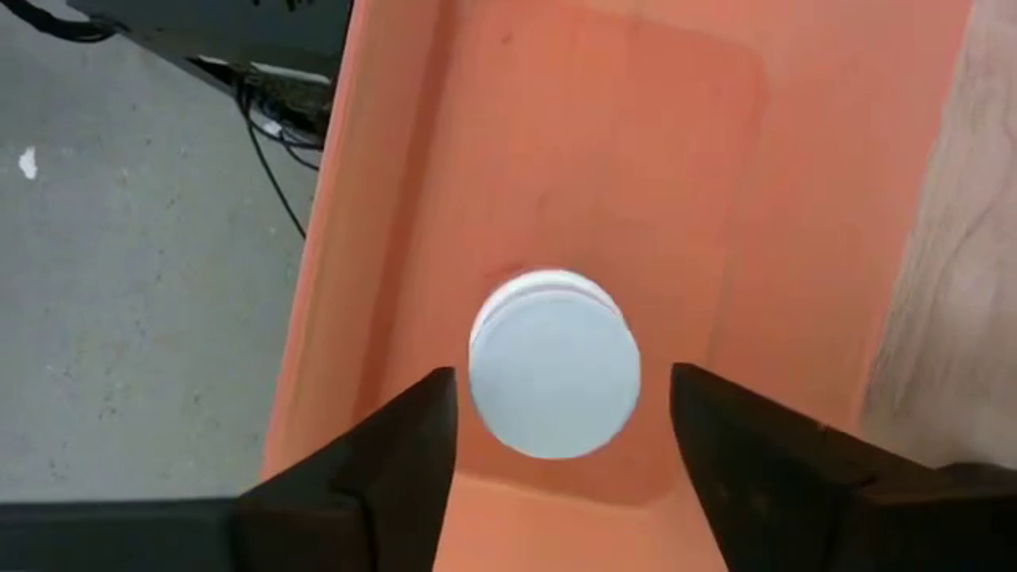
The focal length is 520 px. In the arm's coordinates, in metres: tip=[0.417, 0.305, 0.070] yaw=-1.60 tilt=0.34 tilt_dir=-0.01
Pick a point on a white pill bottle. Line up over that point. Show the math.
White pill bottle: at (555, 364)
Where the gripper would land: (560, 381)
Error right in the image ≈ -0.001 m
Error up in the image ≈ 0.004 m
Image right, in the arm's axes = (cos(yaw), sin(yaw)) = (cos(-1.60), sin(-1.60)) = (-0.029, -1.000)
Image up, in the arm's axes = (-sin(yaw), cos(yaw)) = (1.000, -0.029)
Move = error right × image right + error up × image up = -0.001 × (-0.029, -1.000) + 0.004 × (1.000, -0.029) = (0.004, 0.001) m
Target = tip + move = (0.417, 0.305) + (0.004, 0.001) = (0.421, 0.306) m
Distance to move = √(0.004² + 0.001²) = 0.004 m
Already lined up (within 0.02 m)? 0.004 < 0.02, so yes
